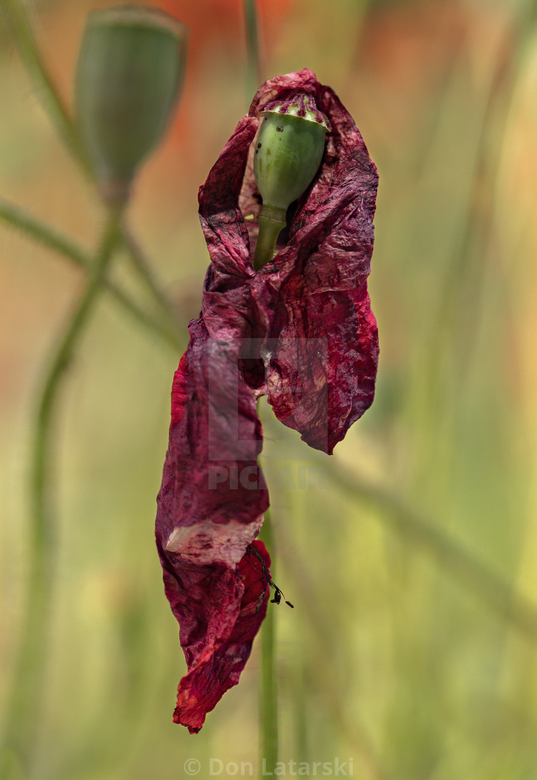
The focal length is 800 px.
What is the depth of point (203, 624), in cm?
5.9
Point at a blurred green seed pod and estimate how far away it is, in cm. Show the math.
Position in the image: (127, 89)
Opposite edges: (107, 200), (141, 7)
Apparent size = √((141 − 107)² + (200 − 7)²) = 196 px
Real size ≈ 2.0 cm
Distance from the camera = focal length × real size / apparent size = 800 × 2.0 / 196 = 8.2 cm
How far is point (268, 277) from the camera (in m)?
0.054
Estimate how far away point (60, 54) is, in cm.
10.7
